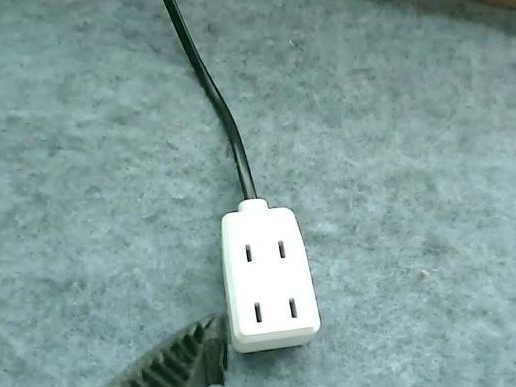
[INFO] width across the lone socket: 3.0 centimeters
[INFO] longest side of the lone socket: 5.7 centimeters
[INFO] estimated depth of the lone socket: 15.6 centimeters
